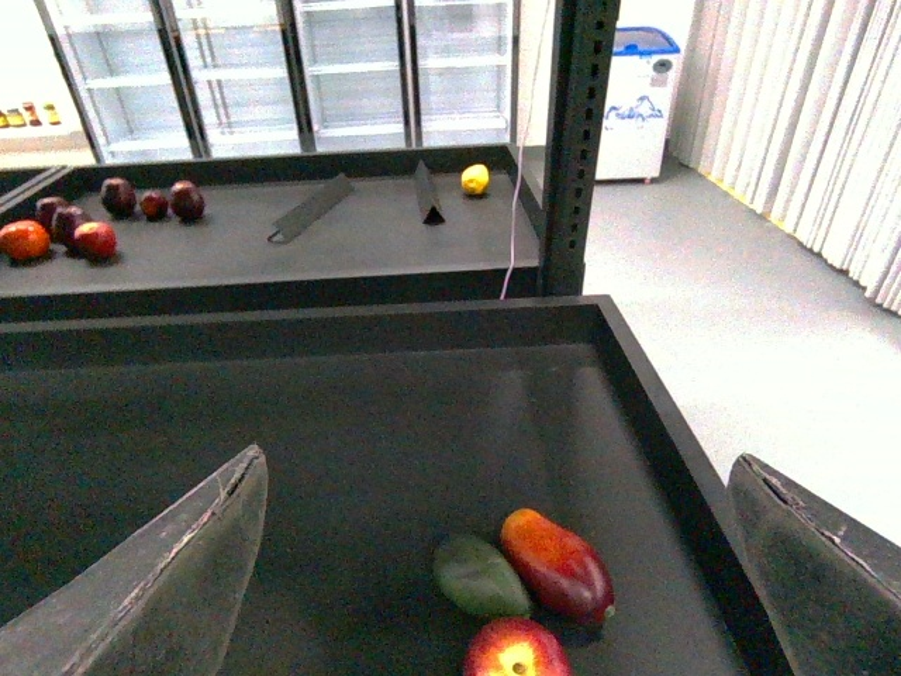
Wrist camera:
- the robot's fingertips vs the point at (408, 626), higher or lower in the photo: higher
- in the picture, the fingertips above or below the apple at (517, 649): above
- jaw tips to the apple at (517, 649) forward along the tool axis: 6 in
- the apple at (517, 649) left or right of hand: right
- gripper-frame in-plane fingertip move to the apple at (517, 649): right: 2 in / down: 13 in
